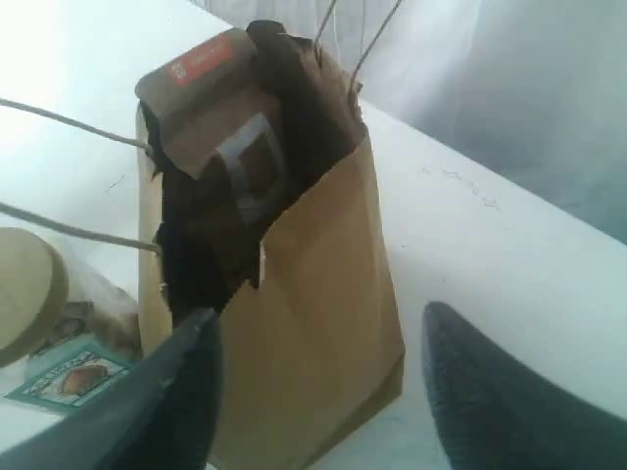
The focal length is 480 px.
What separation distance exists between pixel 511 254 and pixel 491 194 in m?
0.068

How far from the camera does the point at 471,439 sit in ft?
0.227

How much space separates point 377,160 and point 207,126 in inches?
10.49

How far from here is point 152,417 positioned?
74mm

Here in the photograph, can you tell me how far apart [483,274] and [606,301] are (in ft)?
0.343

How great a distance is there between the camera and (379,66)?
63.4 cm

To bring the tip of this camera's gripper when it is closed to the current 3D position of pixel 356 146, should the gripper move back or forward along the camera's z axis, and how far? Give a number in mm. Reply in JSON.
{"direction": "forward", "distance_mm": 109}

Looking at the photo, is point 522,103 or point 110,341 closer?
point 110,341

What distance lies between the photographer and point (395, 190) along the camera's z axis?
503 millimetres

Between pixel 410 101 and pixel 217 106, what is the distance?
0.388 m

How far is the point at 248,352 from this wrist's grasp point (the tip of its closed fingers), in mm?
104

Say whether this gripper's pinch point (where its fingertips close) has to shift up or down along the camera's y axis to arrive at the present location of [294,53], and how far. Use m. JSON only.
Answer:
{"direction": "up", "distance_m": 0.124}

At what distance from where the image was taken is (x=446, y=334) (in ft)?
0.319

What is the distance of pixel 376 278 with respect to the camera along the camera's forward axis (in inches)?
11.00

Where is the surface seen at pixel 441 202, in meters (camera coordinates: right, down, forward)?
(0.131, -0.007, 0.493)

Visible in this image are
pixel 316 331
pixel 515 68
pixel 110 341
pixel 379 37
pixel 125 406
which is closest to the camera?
pixel 125 406

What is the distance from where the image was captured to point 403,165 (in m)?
0.519

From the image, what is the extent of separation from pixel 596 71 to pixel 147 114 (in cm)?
39.3

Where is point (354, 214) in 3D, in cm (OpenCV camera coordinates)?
(2.0, 0.3, 23.2)

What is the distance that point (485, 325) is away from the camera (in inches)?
16.68

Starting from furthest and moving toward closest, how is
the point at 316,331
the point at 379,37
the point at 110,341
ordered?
the point at 379,37, the point at 110,341, the point at 316,331

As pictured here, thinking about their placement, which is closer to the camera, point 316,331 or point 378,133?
point 316,331

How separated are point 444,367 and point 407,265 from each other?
14.95 inches

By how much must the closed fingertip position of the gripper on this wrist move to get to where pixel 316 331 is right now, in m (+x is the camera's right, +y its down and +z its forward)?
(0.001, 0.030, 0.129)

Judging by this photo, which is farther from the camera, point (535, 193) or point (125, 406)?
point (535, 193)

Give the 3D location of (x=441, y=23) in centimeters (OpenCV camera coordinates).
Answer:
(13.8, -19.8, 52.1)

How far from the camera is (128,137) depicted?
0.564m
